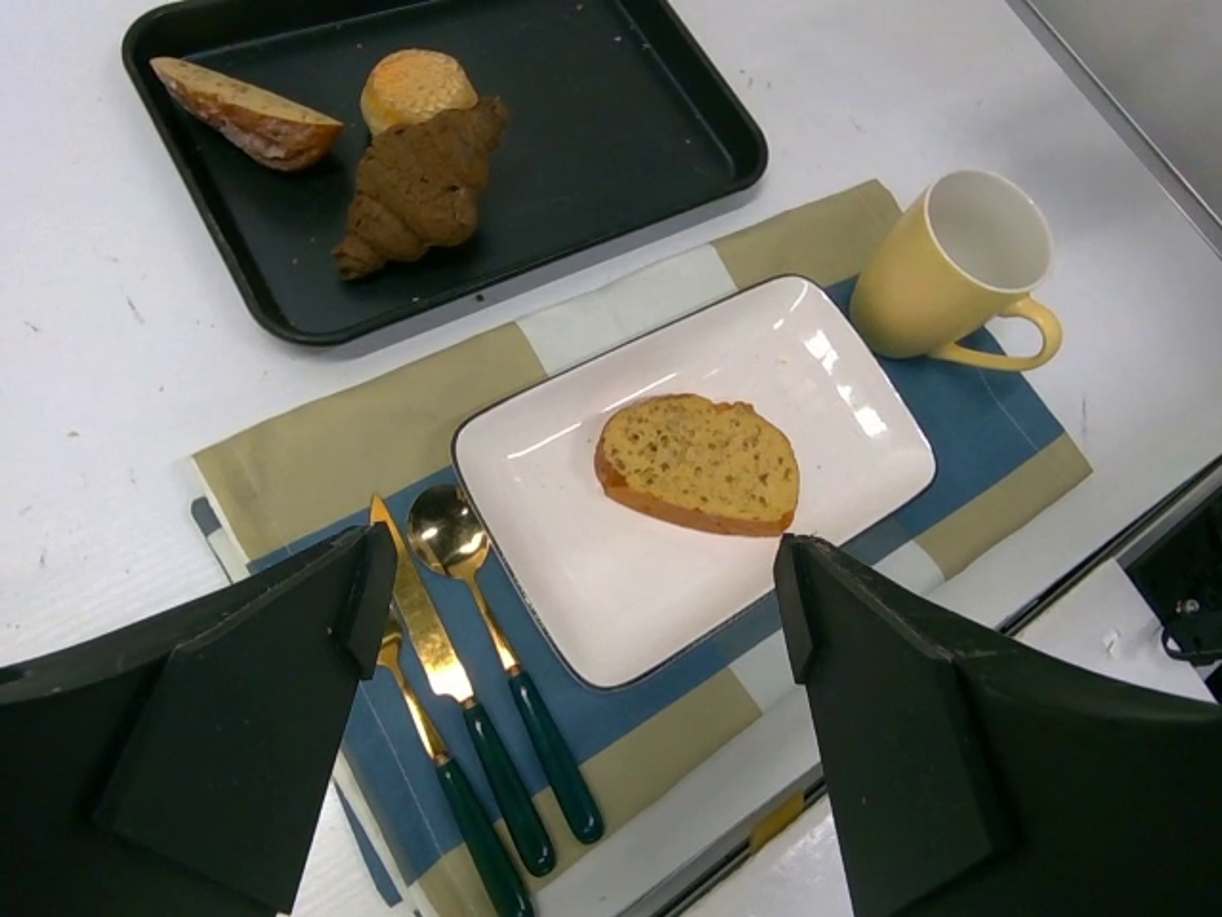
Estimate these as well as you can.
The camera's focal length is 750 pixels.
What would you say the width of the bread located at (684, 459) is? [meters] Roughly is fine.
0.07 m
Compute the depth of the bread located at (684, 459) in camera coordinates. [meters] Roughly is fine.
0.39 m
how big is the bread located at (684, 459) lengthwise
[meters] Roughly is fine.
0.11 m
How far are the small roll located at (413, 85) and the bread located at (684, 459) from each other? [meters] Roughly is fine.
0.27 m
